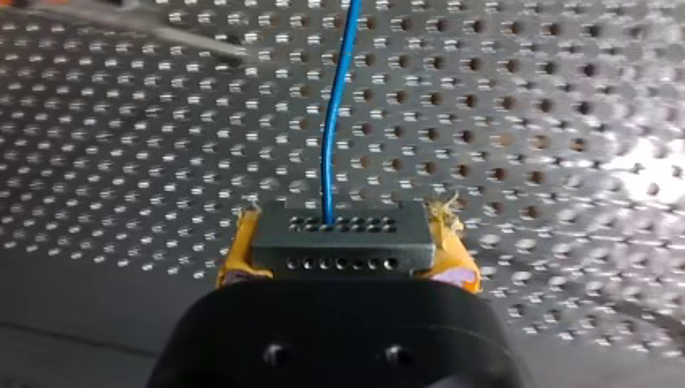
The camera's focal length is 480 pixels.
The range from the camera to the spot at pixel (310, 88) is 30.5 centimeters.
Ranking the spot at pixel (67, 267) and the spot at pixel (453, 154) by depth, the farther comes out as the spot at pixel (67, 267).
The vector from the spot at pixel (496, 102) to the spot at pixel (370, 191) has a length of 9.0 centimeters.
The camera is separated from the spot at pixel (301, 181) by 31.0 centimeters.
